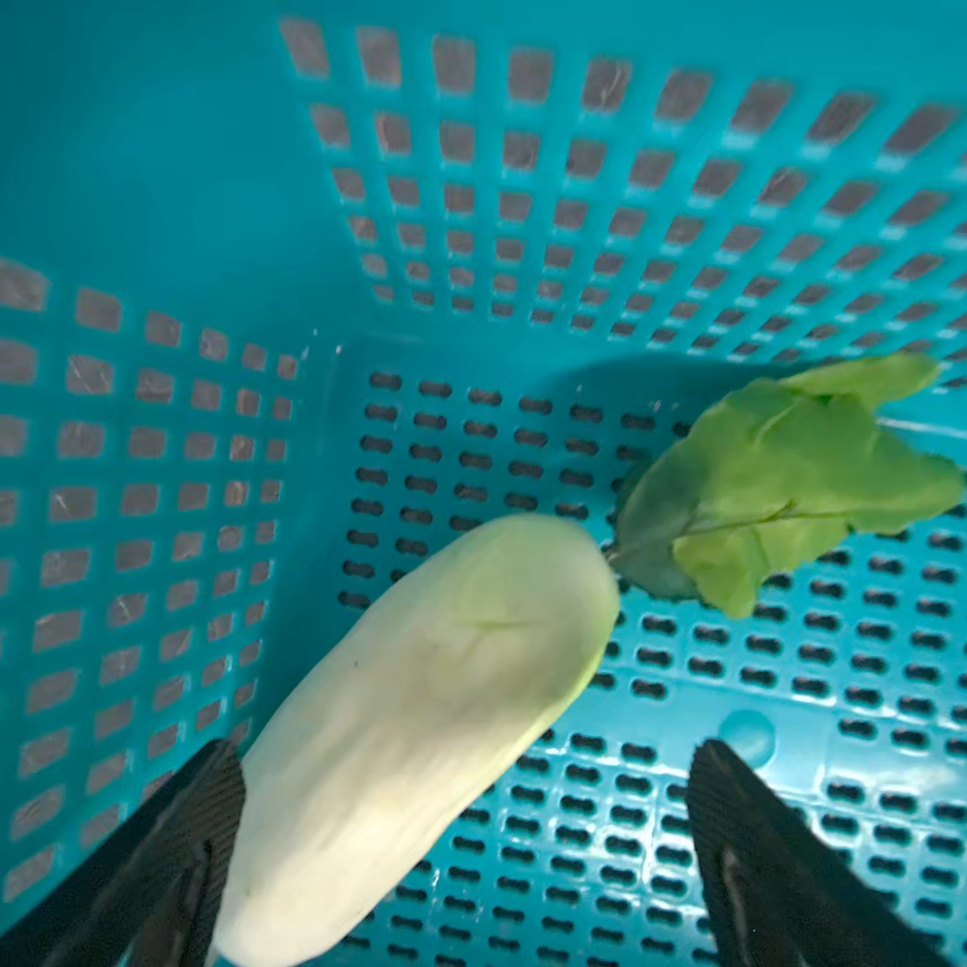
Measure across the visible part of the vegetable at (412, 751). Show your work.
True span ~ 4.5 cm
Endpoints: (320, 662), (467, 804)
Apparent span = sqrt((467 - 320)**2 + (804 - 662)**2) = 204 px
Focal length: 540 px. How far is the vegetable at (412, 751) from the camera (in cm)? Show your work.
Depth = focal length * true span / apparent span = 540 * 4.5 / 204 = 11.9 cm
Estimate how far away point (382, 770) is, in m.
0.116
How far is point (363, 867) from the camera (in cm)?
11.8
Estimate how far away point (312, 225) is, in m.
0.115
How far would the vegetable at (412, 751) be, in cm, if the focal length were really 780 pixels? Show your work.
Depth = focal length * true span / apparent span = 780 * 4.5 / 204 = 17.2 cm
